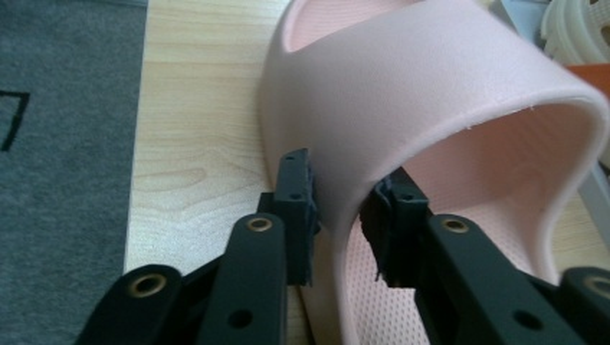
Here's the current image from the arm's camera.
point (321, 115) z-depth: 10.0 centimetres
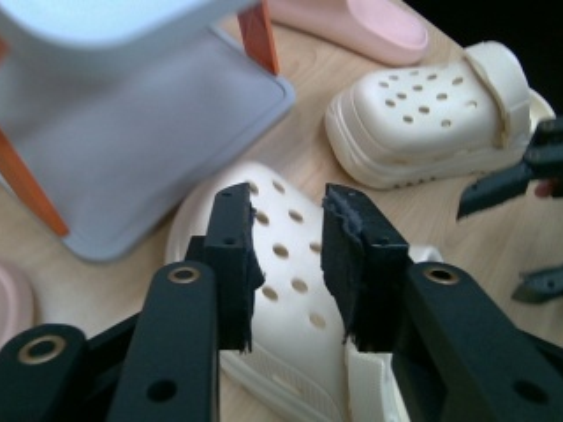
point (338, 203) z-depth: 9.9 centimetres
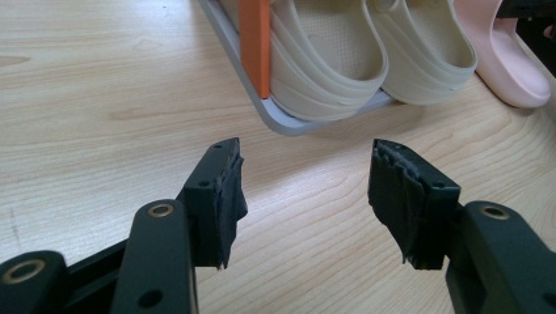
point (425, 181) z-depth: 7.5 centimetres
